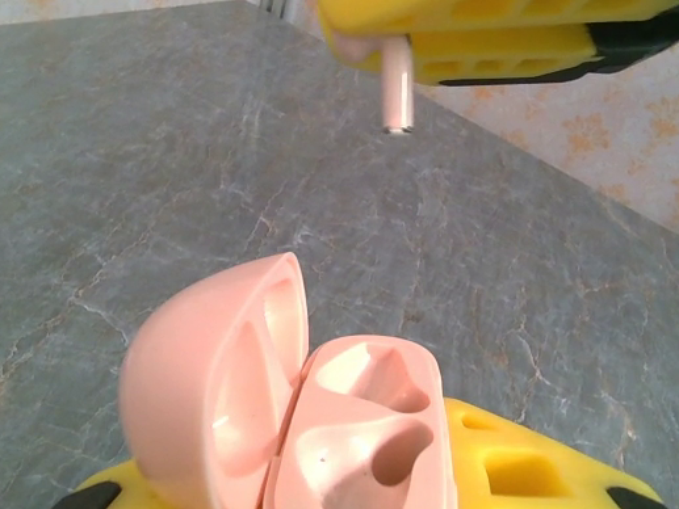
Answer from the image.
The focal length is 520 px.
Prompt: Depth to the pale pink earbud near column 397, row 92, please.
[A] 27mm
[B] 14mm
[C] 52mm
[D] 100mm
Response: [D]

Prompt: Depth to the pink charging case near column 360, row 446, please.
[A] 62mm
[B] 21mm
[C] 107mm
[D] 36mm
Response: [A]

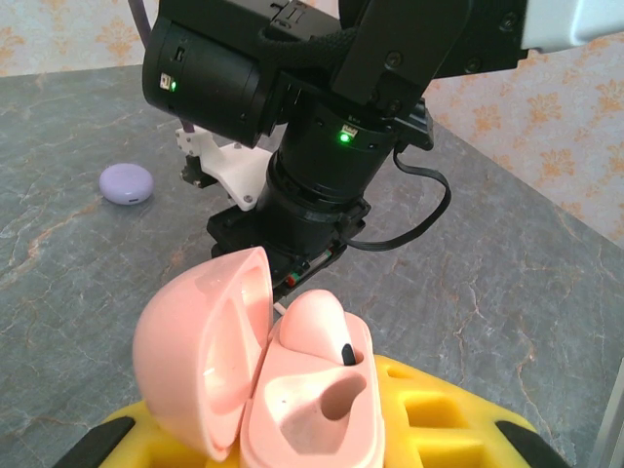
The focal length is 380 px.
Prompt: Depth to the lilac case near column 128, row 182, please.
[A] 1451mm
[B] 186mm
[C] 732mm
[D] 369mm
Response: [D]

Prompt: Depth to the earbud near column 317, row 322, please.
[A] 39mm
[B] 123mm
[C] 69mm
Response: [C]

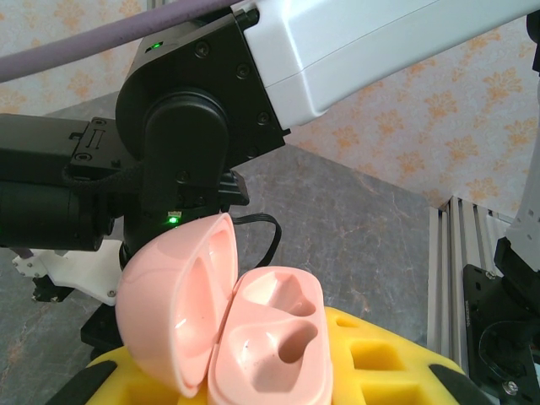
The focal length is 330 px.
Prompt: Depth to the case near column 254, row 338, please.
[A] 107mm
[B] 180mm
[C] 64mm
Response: [C]

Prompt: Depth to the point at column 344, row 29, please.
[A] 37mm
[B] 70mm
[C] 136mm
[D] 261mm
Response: [C]

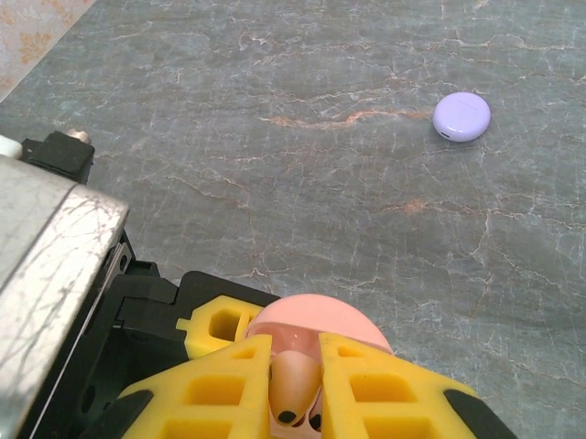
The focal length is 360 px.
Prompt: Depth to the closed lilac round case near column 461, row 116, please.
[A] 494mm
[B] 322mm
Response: [B]

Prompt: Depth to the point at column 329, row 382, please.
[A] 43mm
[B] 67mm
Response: [B]

